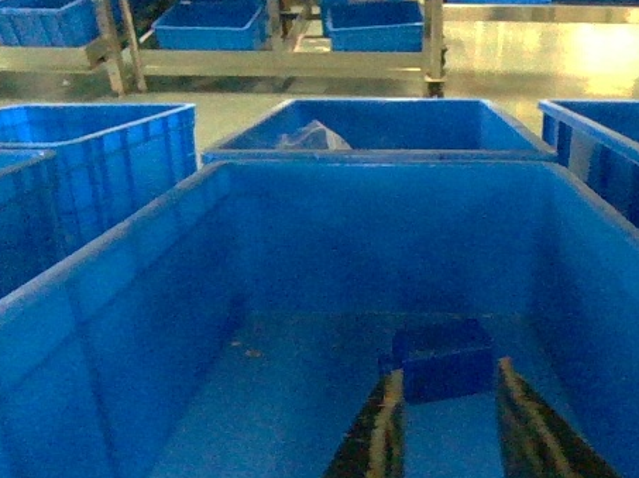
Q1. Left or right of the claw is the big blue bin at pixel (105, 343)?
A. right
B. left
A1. B. left

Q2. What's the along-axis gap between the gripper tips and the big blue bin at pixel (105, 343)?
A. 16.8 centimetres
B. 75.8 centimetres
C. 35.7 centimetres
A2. A. 16.8 centimetres

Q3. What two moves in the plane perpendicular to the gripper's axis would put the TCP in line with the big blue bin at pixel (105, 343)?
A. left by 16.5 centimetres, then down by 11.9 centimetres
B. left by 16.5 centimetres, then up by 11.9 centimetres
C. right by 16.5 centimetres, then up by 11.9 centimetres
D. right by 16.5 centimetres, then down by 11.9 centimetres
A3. A. left by 16.5 centimetres, then down by 11.9 centimetres

